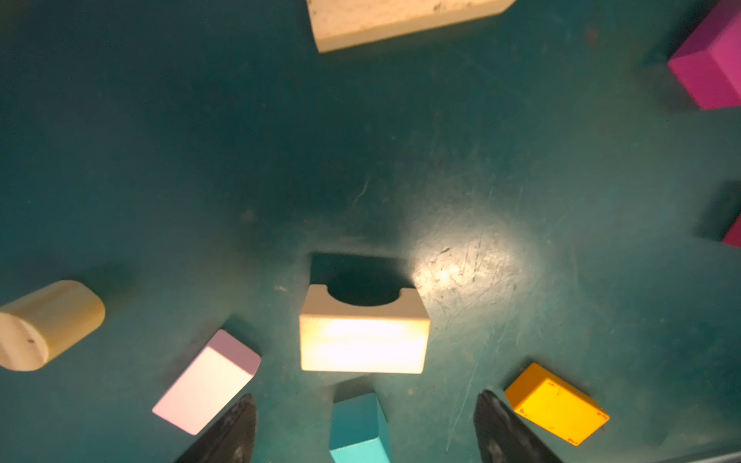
1. When shrinking the frame from the left edge only, which survives the crop longest, the tan cylinder near x=63, y=303 or the tan notched block near x=353, y=338?
the tan notched block
2. If x-coordinates increased from the right edge toward the left edge, would the tan notched block near x=353, y=338 have a lower x-coordinate than the tan cylinder near x=63, y=303?
yes
